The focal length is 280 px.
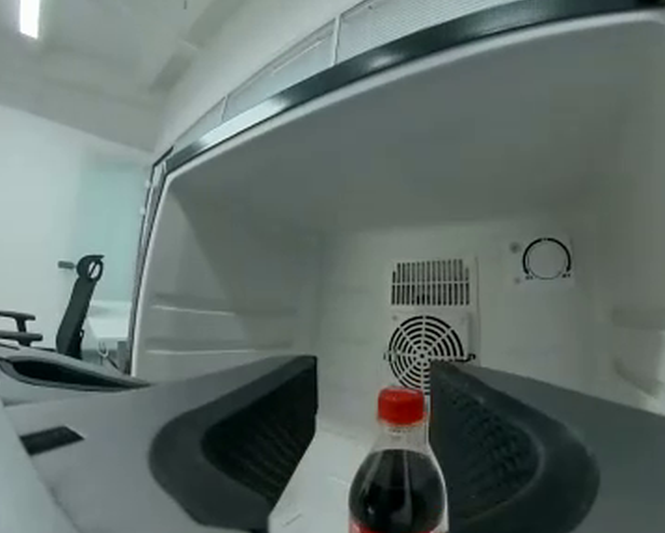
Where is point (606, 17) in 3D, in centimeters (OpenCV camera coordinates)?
(10.1, -9.0, 4.9)

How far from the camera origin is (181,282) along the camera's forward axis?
10.70 inches

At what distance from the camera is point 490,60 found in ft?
0.272

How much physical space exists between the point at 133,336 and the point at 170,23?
11.267 feet

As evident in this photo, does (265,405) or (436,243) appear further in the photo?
(436,243)

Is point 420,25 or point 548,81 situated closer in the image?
point 548,81

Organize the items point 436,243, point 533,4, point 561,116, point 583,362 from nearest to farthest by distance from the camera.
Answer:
point 533,4 < point 561,116 < point 583,362 < point 436,243

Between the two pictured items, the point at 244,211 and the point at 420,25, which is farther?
the point at 420,25

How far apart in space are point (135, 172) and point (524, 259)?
420.4cm

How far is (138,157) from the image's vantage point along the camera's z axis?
10.501 ft

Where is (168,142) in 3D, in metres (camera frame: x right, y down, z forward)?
(-1.844, -1.289, 2.747)

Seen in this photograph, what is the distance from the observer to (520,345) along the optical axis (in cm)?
22.9

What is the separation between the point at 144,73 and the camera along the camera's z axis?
2.807 meters

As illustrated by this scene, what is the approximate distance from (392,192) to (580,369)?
232mm

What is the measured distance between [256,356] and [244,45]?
2.368m

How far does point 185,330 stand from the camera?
27.4 centimetres

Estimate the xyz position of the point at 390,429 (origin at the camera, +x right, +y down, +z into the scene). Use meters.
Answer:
(0.035, 0.108, 0.174)

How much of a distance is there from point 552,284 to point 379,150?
0.203 metres

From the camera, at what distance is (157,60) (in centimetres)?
260.3

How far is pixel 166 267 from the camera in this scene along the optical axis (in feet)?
0.857

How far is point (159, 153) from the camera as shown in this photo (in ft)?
9.779

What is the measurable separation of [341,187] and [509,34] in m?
0.162

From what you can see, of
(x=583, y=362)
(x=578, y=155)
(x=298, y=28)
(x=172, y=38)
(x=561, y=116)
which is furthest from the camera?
(x=172, y=38)
